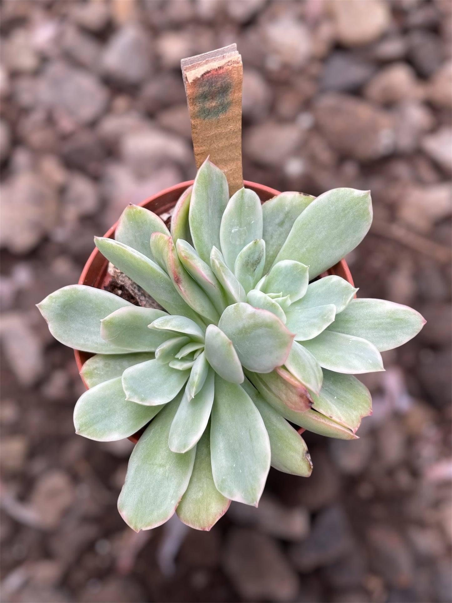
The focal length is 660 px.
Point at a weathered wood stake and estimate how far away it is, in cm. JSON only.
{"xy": [217, 109], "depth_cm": 21.5}
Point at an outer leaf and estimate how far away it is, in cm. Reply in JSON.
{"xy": [155, 475], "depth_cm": 21.3}
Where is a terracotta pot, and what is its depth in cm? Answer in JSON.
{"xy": [163, 206], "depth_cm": 25.6}
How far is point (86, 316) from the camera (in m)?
0.221
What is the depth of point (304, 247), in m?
0.225
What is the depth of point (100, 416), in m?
0.211
